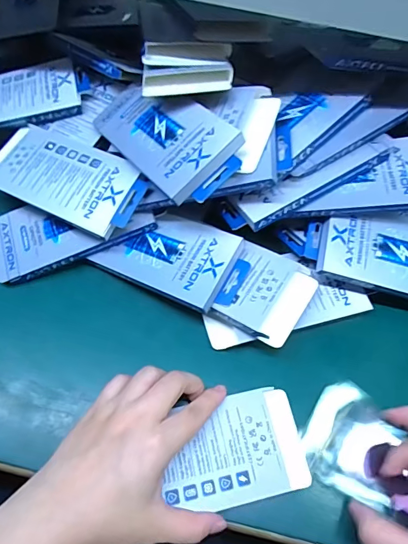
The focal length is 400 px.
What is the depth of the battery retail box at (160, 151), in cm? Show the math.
Edge pixels: (123, 91), (212, 175)
Physical size ≈ 11.1 cm
Size in the image = √((212 − 123)² + (175 − 91)²) = 122 px
Distance = focal length × physical size / size in the image = 400 × 11.1 / 122 = 36.4 cm
